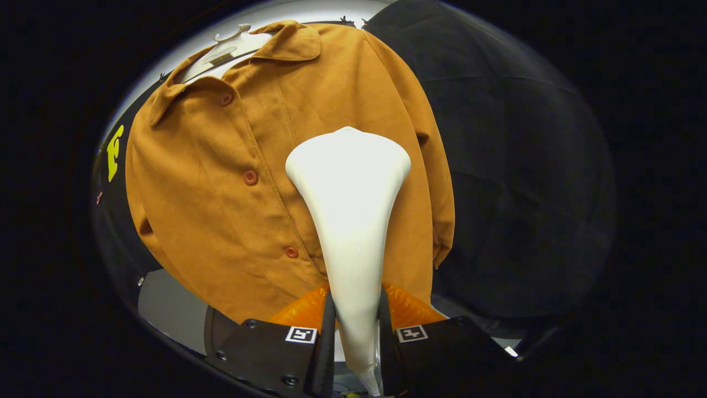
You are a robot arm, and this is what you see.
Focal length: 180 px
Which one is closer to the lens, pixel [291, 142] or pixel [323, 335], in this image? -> pixel [323, 335]
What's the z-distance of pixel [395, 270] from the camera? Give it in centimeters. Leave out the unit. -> 23
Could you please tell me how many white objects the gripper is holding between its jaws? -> Just one
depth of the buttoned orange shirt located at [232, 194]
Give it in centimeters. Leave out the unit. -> 15
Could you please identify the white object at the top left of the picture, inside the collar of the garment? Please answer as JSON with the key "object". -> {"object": "clothes hanger"}
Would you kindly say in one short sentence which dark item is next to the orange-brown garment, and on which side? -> A black piece of fabric is to the right of the orange-brown garment.
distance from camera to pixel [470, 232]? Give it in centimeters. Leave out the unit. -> 59
